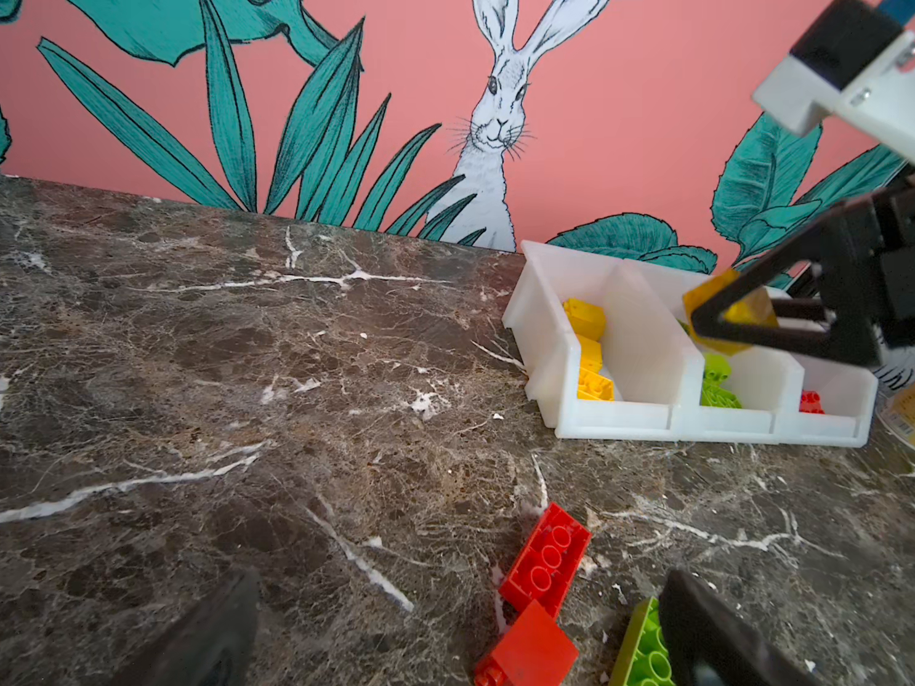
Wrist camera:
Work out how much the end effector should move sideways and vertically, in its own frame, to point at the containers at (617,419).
130 mm to the right, 103 mm down

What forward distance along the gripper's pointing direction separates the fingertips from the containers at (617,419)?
212 mm

